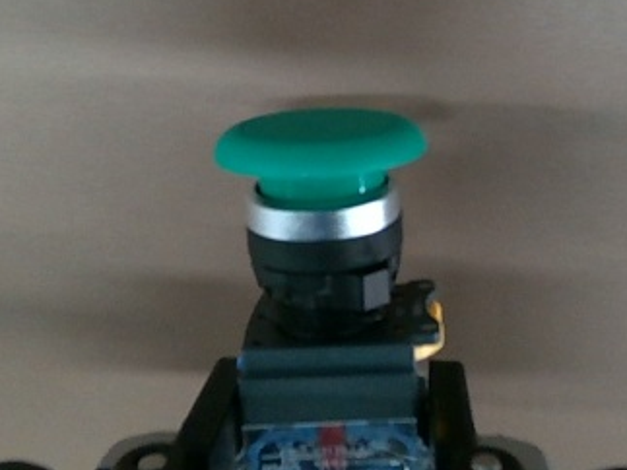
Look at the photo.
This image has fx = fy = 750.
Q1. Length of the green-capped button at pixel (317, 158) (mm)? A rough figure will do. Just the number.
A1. 38

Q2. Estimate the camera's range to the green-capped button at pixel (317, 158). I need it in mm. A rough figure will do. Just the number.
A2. 138

